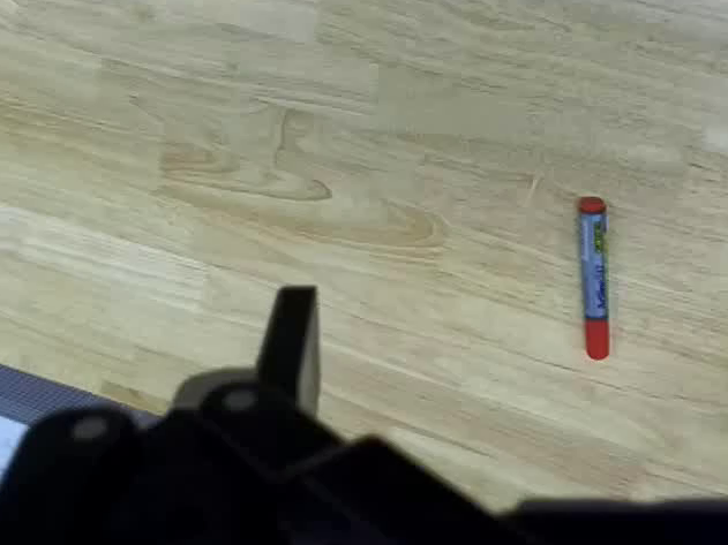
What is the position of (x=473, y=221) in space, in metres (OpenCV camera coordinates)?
(0.084, -0.039, 0.640)

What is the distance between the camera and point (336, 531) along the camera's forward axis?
0.295 ft

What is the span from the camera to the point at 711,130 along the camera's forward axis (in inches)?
22.29

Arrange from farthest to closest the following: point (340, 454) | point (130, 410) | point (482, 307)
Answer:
1. point (130, 410)
2. point (482, 307)
3. point (340, 454)

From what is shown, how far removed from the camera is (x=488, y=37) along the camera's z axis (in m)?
0.58

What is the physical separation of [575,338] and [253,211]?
0.902 ft

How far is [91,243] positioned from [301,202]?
20.2 cm

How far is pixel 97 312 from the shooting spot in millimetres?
772

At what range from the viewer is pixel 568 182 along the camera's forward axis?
1.994 ft

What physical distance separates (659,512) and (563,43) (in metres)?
0.51

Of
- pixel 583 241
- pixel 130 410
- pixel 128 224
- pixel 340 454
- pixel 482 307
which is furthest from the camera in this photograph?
pixel 130 410

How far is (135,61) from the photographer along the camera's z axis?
65.5 centimetres

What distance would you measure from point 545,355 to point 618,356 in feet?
0.19

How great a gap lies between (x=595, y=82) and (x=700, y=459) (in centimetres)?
32.0

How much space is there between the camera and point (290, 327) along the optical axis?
140mm

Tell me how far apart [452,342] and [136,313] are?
28.4cm

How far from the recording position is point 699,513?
0.10 m

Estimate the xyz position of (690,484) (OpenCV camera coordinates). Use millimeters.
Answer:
(265, 172, 691)

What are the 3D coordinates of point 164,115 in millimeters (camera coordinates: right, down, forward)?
(-158, -125, 669)

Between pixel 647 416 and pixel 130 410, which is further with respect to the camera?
pixel 130 410

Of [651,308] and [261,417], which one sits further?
[651,308]

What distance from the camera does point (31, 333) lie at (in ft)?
2.64

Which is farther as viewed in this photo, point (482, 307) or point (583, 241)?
point (482, 307)
